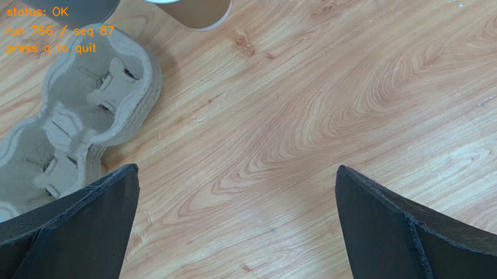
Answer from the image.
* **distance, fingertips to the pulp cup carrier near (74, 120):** 237 millimetres.
